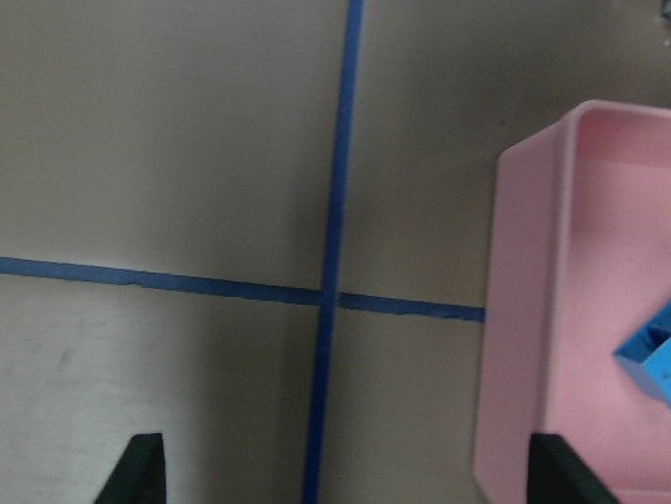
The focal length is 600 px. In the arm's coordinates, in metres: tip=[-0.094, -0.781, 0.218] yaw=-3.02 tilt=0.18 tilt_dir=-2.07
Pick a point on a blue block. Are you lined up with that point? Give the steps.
Blue block: pixel (667, 355)
Where the gripper would land: (290, 331)
Gap right in the picture ≈ 0.229 m
Gap up in the picture ≈ -0.017 m
Picture right, in the arm's axes = (cos(yaw), sin(yaw)) = (cos(-3.02), sin(-3.02)) = (-0.993, -0.121)
Picture up, in the arm's axes = (-sin(yaw), cos(yaw)) = (0.121, -0.993)
Move = gap right · picture right + gap up · picture up = 0.229 · (-0.993, -0.121) + (-0.017) · (0.121, -0.993) = (-0.229, -0.011) m
New position = tip + move = (-0.094, -0.781) + (-0.229, -0.011) = (-0.323, -0.792) m
Distance to move = √((-0.229)² + (-0.011)²) = 0.229 m
Lined up (within 0.02 m)? 0.229 ≥ 0.02, so no
